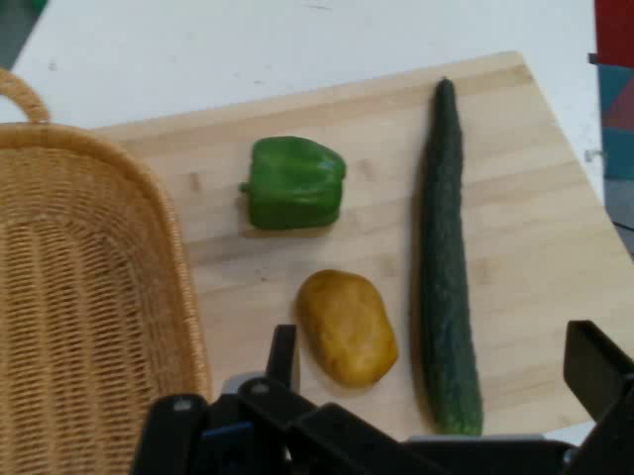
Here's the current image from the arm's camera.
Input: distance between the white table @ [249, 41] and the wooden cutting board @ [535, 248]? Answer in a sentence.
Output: The segment joining the white table and the wooden cutting board has a length of 361 millimetres.
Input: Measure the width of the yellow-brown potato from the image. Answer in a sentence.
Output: To grasp the yellow-brown potato, the gripper must open about 63 millimetres.
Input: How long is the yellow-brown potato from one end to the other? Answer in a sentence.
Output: The actual length of the yellow-brown potato is close to 92 millimetres.
